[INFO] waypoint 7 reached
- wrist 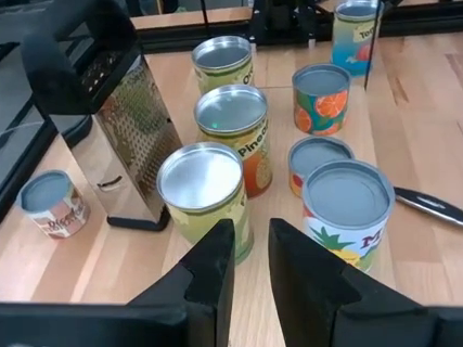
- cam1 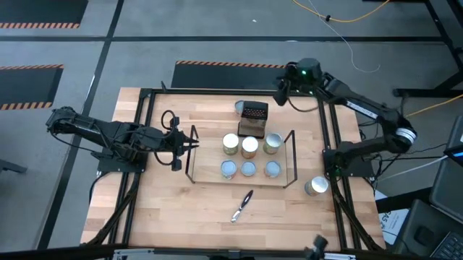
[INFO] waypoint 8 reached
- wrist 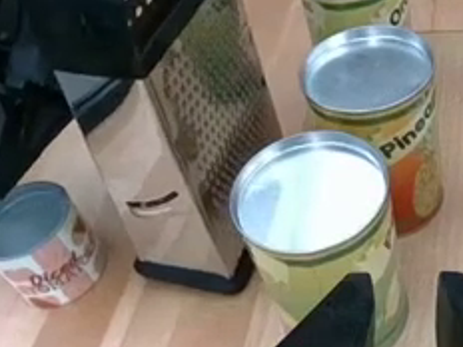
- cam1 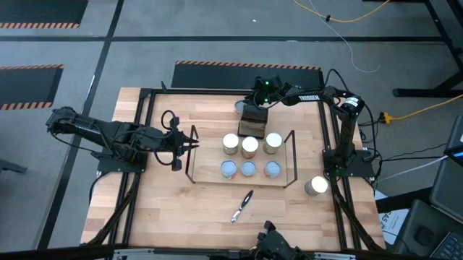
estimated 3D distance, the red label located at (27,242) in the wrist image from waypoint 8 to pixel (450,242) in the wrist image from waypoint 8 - 262 millimeters.
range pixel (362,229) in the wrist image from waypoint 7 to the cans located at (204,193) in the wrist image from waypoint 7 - 113 millimeters.
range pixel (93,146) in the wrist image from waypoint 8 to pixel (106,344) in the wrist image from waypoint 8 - 138 millimeters.
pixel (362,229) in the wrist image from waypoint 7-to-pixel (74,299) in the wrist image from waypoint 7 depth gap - 125 millimeters.
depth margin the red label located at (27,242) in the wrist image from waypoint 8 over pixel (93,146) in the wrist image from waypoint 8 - 74 millimeters.
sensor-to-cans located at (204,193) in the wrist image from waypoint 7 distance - 262 millimeters.
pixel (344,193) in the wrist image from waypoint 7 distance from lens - 267 millimeters.
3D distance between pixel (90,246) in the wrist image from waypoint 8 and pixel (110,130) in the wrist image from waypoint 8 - 135 millimeters.
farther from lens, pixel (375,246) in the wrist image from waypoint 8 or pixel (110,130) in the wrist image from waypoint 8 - Pixel (110,130) in the wrist image from waypoint 8.
